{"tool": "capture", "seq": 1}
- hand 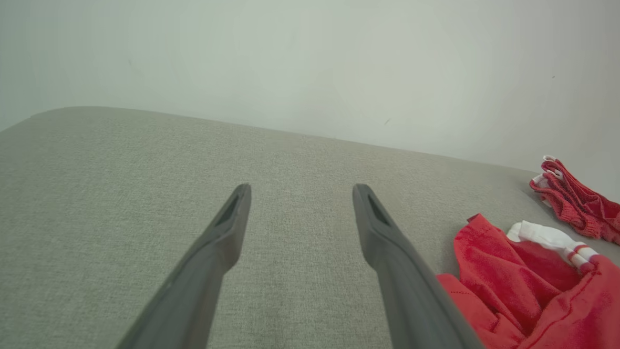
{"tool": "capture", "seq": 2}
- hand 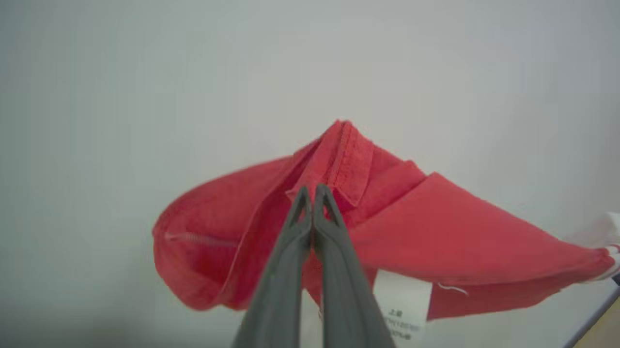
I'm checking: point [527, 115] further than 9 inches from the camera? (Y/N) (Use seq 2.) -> Y
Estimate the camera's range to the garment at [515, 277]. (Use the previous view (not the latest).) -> 8.7 inches
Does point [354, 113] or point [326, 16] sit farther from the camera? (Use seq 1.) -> Point [354, 113]
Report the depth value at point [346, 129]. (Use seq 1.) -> 24.2 inches
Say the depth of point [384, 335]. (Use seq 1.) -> 7.4 inches
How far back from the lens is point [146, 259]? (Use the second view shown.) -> 13.4 inches
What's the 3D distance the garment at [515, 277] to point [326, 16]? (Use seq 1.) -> 19.2 inches
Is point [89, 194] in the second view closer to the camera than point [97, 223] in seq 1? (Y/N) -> N
